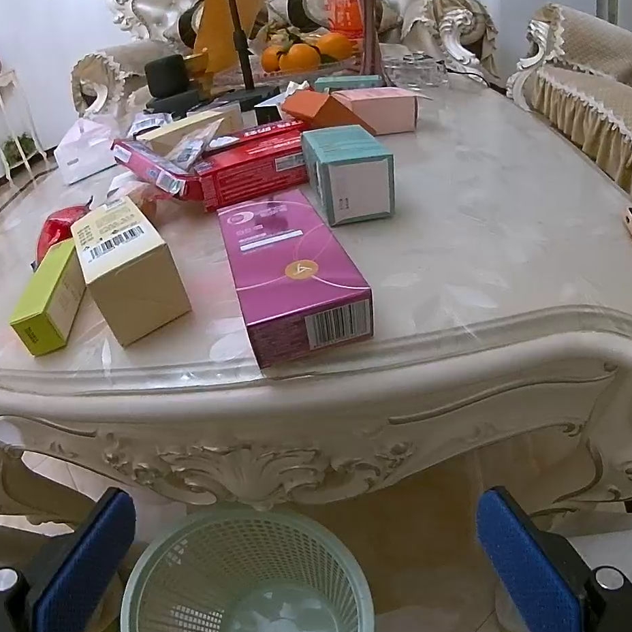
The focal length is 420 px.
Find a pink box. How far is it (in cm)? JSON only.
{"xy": [304, 299], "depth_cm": 17.9}
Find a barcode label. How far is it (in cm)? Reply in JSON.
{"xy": [350, 321], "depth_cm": 18.6}
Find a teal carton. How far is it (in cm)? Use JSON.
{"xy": [350, 170], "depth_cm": 24.3}
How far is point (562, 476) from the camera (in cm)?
39.3
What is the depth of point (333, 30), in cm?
69.3
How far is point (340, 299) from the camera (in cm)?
17.7
